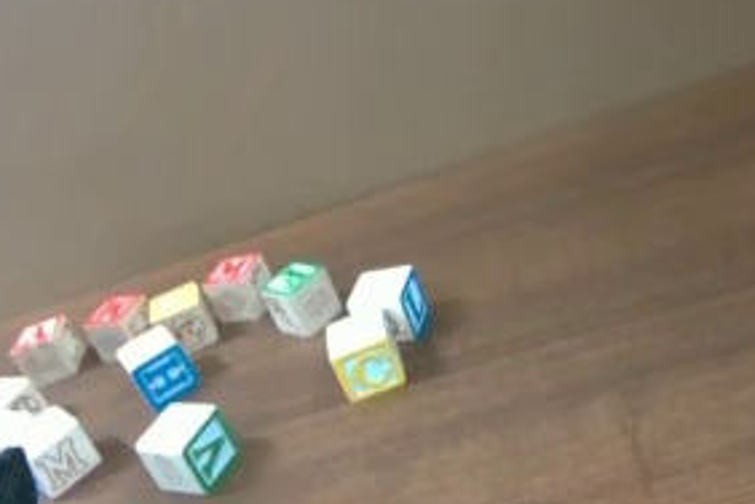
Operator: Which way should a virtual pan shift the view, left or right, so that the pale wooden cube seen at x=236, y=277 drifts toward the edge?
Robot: right
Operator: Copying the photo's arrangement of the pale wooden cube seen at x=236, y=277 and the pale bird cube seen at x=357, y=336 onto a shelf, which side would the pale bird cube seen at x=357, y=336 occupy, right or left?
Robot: right
